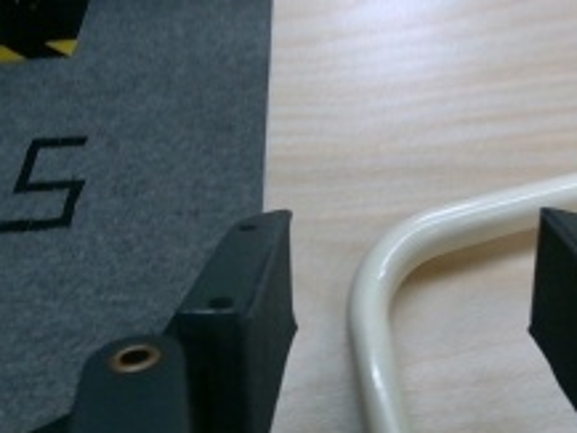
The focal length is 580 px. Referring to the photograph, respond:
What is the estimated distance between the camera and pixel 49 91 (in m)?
1.175

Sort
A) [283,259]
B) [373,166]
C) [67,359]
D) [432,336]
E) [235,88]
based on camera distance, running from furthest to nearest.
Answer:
[235,88] → [67,359] → [373,166] → [432,336] → [283,259]

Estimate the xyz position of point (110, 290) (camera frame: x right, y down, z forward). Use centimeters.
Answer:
(-26.1, 11.1, 90.3)

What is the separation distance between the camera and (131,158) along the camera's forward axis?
1049 mm

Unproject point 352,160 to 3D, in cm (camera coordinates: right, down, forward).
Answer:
(1.9, -1.6, 16.8)

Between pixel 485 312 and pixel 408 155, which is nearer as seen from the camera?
pixel 485 312

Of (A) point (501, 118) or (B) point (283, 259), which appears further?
(A) point (501, 118)

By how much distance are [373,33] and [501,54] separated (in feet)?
0.147

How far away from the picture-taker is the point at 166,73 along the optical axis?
116.9 cm

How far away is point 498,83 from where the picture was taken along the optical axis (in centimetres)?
17.9

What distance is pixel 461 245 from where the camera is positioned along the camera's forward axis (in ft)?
0.463

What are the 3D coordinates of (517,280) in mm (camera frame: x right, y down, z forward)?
(58, 16, 140)

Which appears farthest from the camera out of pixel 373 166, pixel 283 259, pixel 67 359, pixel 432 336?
pixel 67 359

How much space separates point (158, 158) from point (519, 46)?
90.7cm

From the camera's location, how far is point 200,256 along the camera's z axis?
3.008 ft

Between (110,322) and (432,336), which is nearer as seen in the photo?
(432,336)

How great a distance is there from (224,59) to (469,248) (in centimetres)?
108.8

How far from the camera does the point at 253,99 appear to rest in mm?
1098

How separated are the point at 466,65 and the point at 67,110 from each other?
42.11 inches

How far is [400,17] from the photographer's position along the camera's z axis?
203mm

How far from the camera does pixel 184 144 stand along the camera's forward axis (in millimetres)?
1054

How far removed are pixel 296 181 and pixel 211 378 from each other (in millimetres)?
97

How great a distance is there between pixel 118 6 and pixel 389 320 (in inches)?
52.26
